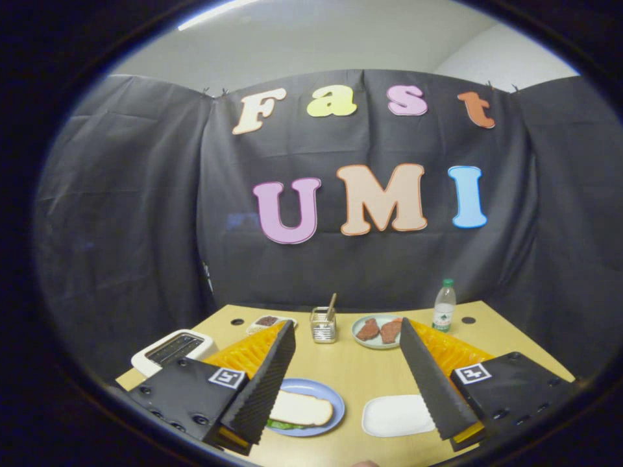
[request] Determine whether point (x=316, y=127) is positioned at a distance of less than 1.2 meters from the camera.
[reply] Yes.
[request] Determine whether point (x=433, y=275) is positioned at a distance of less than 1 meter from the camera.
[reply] Yes.
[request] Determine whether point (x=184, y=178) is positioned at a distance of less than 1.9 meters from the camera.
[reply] Yes.
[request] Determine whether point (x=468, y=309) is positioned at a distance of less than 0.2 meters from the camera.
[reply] No.
